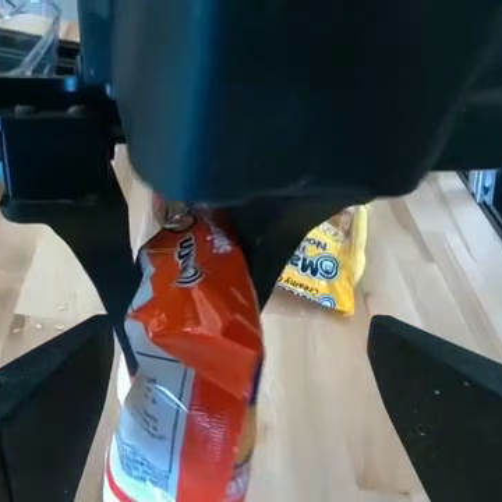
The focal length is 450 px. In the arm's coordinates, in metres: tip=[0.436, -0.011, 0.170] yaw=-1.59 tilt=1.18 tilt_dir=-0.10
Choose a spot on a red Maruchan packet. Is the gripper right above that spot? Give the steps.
Red Maruchan packet: at (180, 448)
Going straight down, the gripper lands at: (243, 334)
Error right in the picture ~ -0.011 m
Error up in the picture ~ -0.017 m
Picture right, in the arm's axes = (cos(yaw), sin(yaw)) = (cos(-1.59), sin(-1.59)) = (-0.019, -1.000)
Picture up, in the arm's axes = (-sin(yaw), cos(yaw)) = (1.000, -0.019)
Move = error right * picture right + error up * picture up = -0.011 * (-0.019, -1.000) + (-0.017) * (1.000, -0.019) = (-0.017, 0.011) m
New position = tip + move = (0.436, -0.011) + (-0.017, 0.011) = (0.419, 0.000) m
Distance to move = sqrt((-0.017)**2 + 0.011**2) = 0.02025 m
Lined up (within 0.02 m)? 0.02025 >= 0.02, so no
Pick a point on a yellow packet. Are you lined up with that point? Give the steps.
Yellow packet: at (324, 271)
Going straight down, the gripper lands at: (243, 334)
Error right in the picture ~ 0.113 m
Error up in the picture ~ 0.182 m
Picture right, in the arm's axes = (cos(yaw), sin(yaw)) = (cos(-1.59), sin(-1.59)) = (-0.019, -1.000)
Picture up, in the arm's axes = (-sin(yaw), cos(yaw)) = (1.000, -0.019)
Move = error right * picture right + error up * picture up = 0.113 * (-0.019, -1.000) + 0.182 * (1.000, -0.019) = (0.180, -0.116) m
New position = tip + move = (0.436, -0.011) + (0.180, -0.116) = (0.616, -0.127) m
Distance to move = sqrt(0.180**2 + (-0.116)**2) = 0.214 m
Lined up (within 0.02 m)? 0.214 >= 0.02, so no
